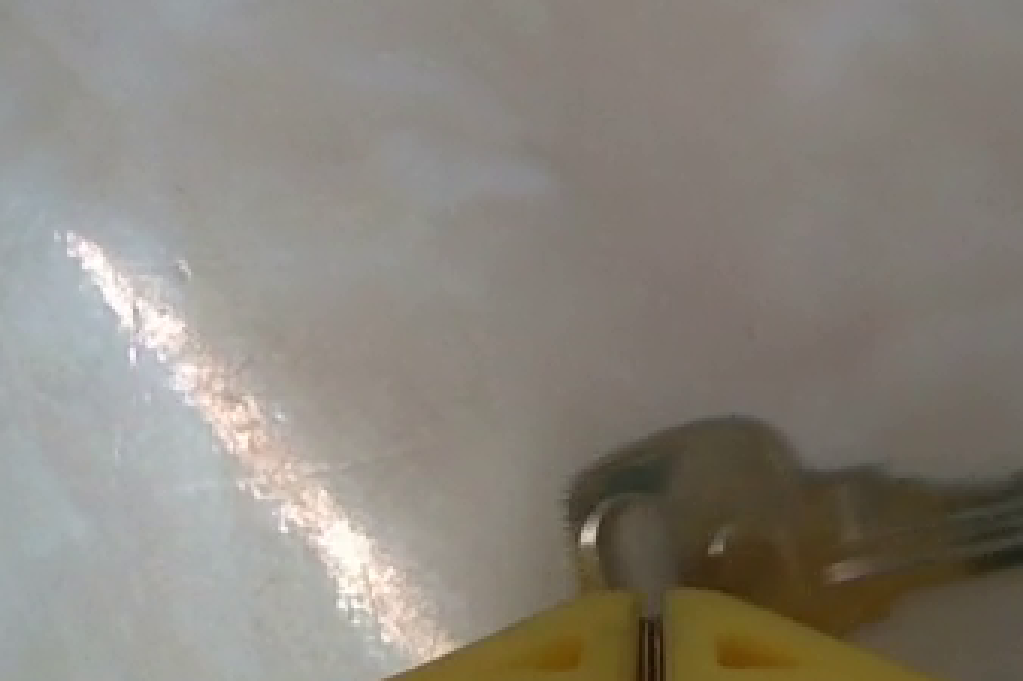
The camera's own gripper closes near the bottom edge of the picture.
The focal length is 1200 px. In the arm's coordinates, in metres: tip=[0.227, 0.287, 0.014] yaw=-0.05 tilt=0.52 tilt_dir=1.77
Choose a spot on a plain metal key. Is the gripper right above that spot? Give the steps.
Plain metal key: at (982, 522)
Spot straight below the gripper: (664, 630)
Gap right in the picture ≈ 0.026 m
Gap up in the picture ≈ 0.009 m
Picture right, in the arm's axes = (cos(yaw), sin(yaw)) = (cos(-0.05), sin(-0.05)) = (0.999, -0.050)
Picture up, in the arm's axes = (-sin(yaw), cos(yaw)) = (0.050, 0.999)
Move = gap right × picture right + gap up × picture up = 0.026 × (0.999, -0.050) + 0.009 × (0.050, 0.999) = (0.026, 0.008) m
Goal = tip + move = (0.227, 0.287) + (0.026, 0.008) = (0.253, 0.295) m
Distance to move = √(0.026² + 0.008²) = 0.027 m
Lined up (within 0.02 m)? 0.027 ≥ 0.02, so no
